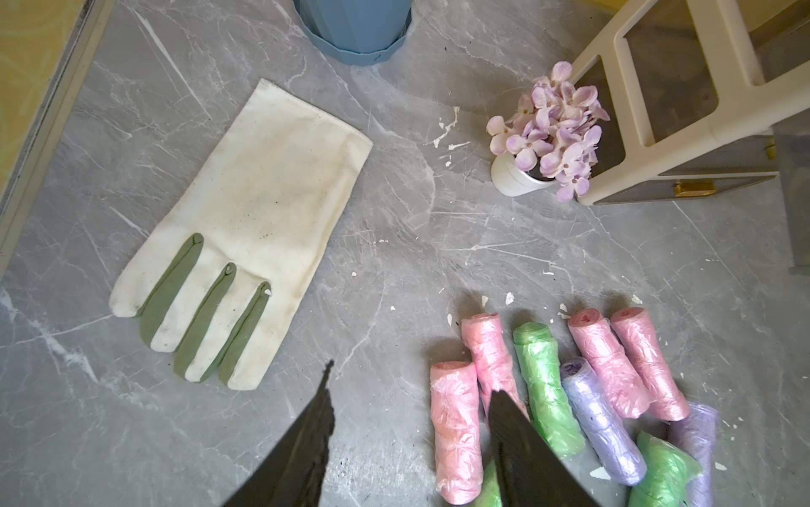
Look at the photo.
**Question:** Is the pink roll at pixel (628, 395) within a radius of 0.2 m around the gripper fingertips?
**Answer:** No

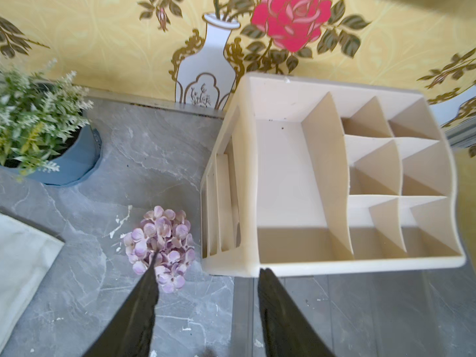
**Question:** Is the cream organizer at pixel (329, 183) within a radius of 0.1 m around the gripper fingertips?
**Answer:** No

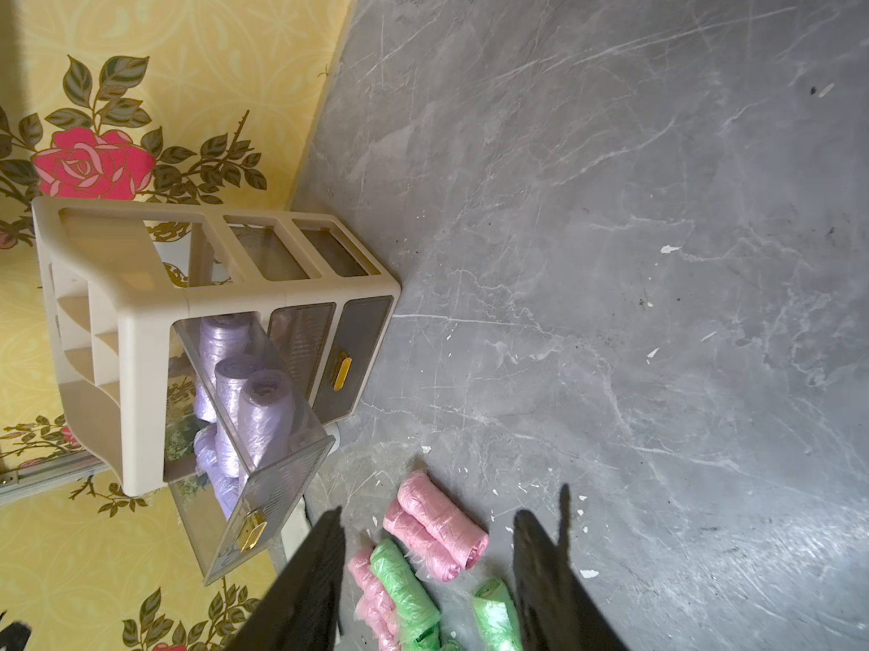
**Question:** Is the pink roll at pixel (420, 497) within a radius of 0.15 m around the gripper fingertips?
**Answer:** No

